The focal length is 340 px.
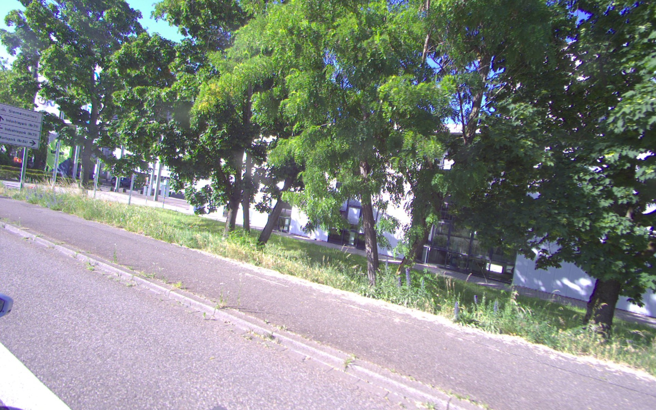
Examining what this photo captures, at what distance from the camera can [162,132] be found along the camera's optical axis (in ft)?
32.5

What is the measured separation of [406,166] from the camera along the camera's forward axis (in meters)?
5.00

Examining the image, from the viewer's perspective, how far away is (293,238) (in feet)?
74.7

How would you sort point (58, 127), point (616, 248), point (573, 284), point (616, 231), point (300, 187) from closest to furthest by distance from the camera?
point (616, 231) < point (616, 248) < point (300, 187) < point (573, 284) < point (58, 127)

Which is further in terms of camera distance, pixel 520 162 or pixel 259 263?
pixel 259 263

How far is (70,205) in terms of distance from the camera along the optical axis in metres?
13.4

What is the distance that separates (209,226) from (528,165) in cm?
2187

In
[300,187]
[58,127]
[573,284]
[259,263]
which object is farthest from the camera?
[58,127]

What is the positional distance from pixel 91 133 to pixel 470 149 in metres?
20.6

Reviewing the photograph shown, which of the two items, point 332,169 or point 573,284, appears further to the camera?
point 573,284

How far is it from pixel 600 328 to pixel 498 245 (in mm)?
3078

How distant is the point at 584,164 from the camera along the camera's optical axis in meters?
5.71

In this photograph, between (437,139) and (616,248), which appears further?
(616,248)

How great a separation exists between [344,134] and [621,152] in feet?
12.9

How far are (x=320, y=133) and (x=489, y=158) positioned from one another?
120 inches

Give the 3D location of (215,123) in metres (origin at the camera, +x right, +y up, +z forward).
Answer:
(-3.13, 2.41, 9.26)

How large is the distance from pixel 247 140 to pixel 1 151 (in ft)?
207

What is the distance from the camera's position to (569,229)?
220 inches

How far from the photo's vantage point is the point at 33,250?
6633 mm

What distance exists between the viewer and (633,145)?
466cm

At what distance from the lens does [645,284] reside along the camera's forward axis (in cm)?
539

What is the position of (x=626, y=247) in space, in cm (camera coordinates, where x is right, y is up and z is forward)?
(462, -50, 526)

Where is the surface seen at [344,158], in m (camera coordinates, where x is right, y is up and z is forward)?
(0.29, 1.04, 6.57)
